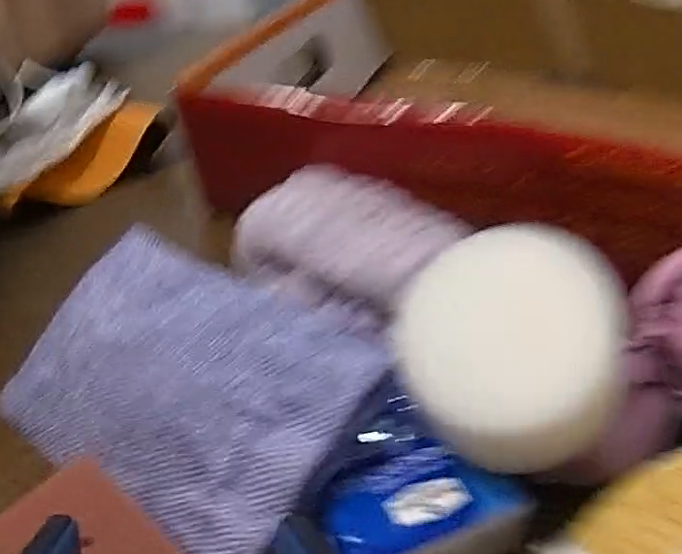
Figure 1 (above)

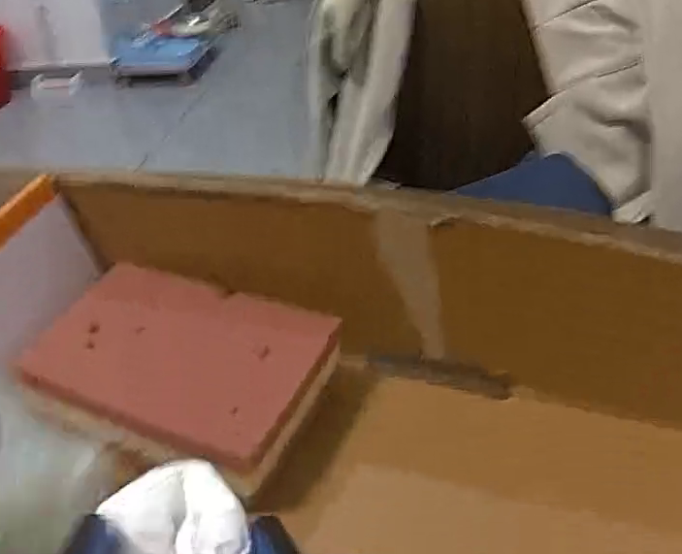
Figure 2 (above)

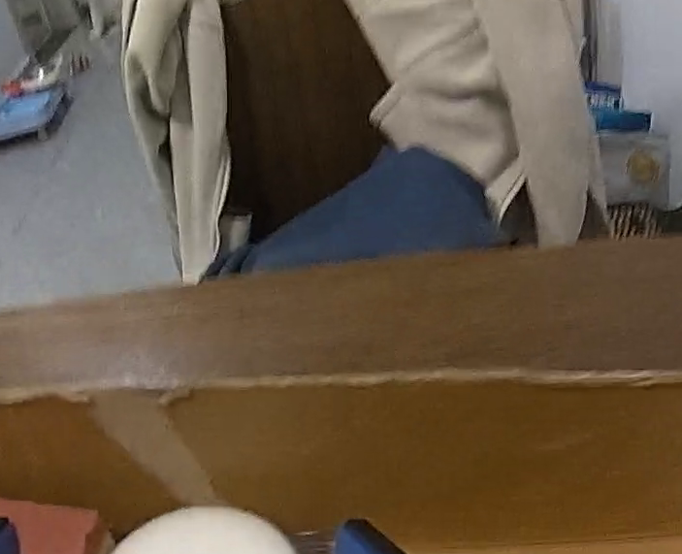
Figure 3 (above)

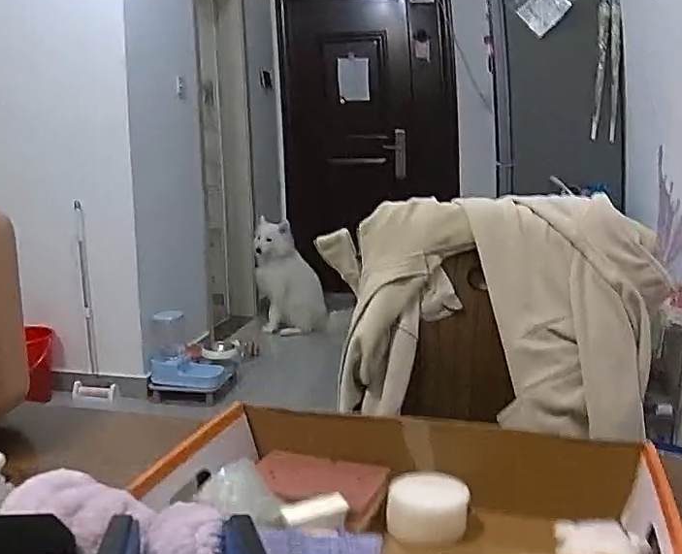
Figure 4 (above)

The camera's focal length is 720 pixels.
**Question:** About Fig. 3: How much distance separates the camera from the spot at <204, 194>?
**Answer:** ~79.4 cm

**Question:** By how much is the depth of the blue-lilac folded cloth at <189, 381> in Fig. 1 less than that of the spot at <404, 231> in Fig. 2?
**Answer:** 4.7 cm

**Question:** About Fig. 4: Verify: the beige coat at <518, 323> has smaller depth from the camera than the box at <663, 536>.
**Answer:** no

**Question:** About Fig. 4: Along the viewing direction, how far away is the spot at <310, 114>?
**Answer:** ~474.6 cm

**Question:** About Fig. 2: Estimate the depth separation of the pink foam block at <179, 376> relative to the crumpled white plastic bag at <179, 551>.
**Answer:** ~10.4 cm

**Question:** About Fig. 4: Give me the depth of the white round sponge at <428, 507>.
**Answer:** ~47.8 cm

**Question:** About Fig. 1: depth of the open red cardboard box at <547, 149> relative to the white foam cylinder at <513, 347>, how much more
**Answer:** ~8.7 cm

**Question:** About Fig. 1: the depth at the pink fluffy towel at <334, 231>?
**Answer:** ~26.3 cm

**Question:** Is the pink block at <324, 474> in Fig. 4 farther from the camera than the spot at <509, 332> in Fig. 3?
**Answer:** yes

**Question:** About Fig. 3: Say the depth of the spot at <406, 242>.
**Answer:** ~65.1 cm

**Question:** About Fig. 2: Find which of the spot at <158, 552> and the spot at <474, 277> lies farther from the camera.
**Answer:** the spot at <474, 277>

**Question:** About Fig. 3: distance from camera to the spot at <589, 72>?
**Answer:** ~165.0 cm

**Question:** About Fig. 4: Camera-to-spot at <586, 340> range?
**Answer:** ~108.0 cm

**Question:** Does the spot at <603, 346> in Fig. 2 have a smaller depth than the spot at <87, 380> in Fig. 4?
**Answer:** yes

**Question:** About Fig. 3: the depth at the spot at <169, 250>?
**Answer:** ~170.5 cm

